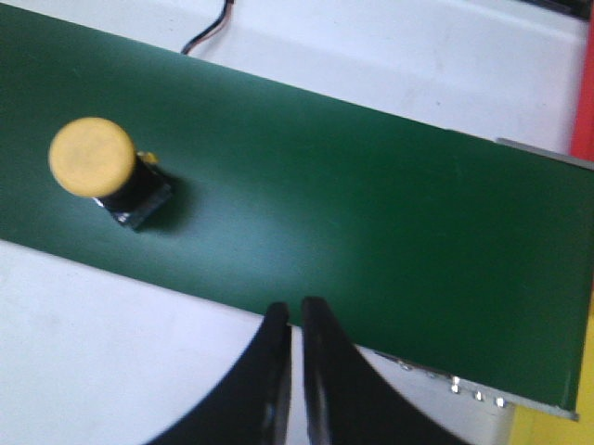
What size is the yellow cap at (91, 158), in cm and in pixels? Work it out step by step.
Real span ~ 3.7 cm
Opposite edges: (91, 117), (91, 197)
Span in the image = 197 - 117 = 80 px
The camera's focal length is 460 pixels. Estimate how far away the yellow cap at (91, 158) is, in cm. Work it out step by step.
Distance = focal length * real span / span in the image = 460 * 3.7 / 80 = 21.3 cm
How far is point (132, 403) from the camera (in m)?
0.327
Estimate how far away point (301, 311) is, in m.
0.104
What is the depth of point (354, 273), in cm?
28.2
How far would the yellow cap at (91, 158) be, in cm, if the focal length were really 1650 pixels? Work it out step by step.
Distance = focal length * real span / span in the image = 1650 * 3.7 / 80 = 76.3 cm
